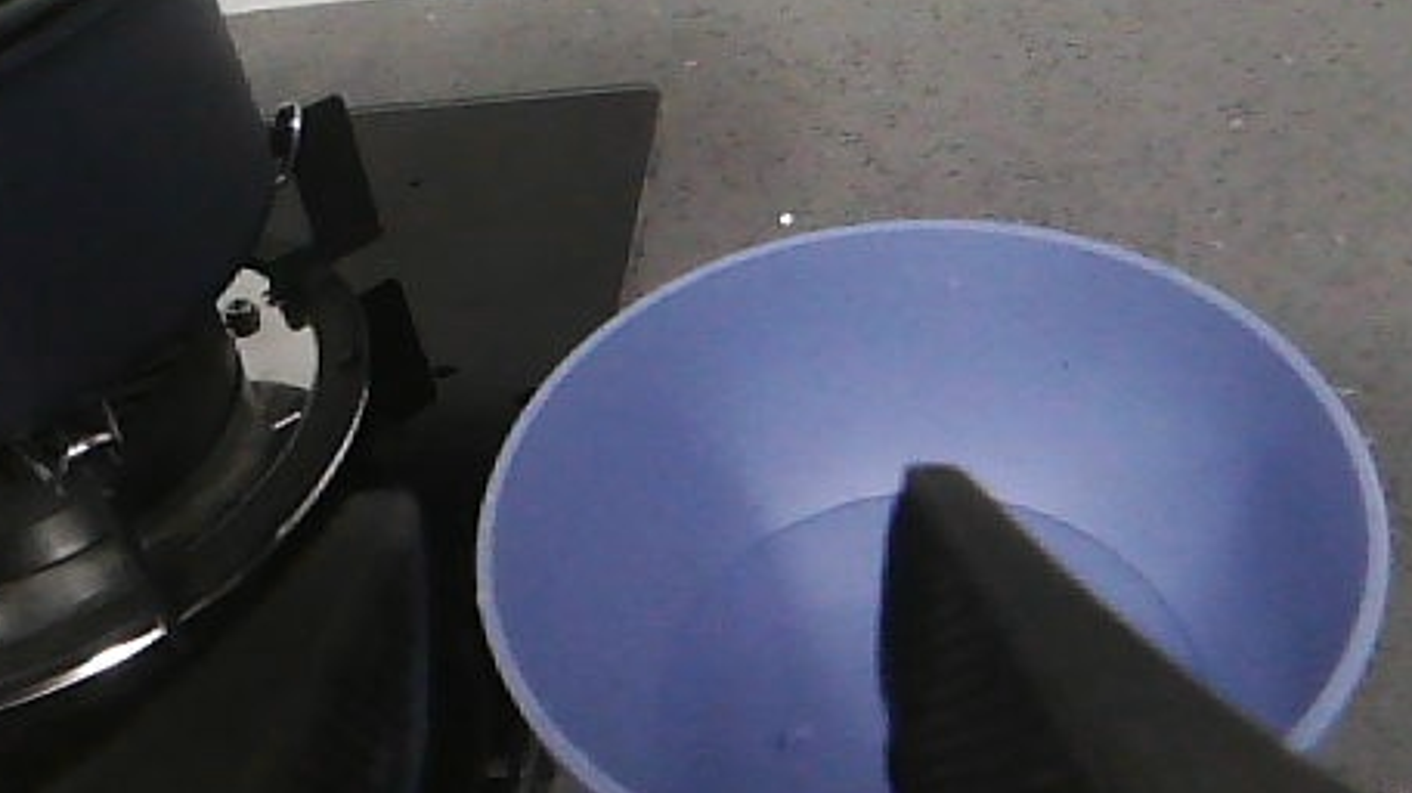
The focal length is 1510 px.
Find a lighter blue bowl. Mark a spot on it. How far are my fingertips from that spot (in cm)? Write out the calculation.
Where the fingertips would meet: at (668, 586), depth ≈ 11.7 cm
Lighter blue bowl: at (685, 515), depth ≈ 32.5 cm
Forward = object depth − fingertip depth = 32.5 − 11.7 = 20.8 cm
Right of the fingertips ≈ 0.5 cm
Down from the fingertips ≈ 4.1 cm
Total distance = √(forward² + right² + down²) = √(20.8² + 0.5² + 4.1²) = 21.2 cm
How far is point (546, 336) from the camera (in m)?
0.42
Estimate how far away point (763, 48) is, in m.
0.55
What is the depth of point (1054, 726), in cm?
7.8
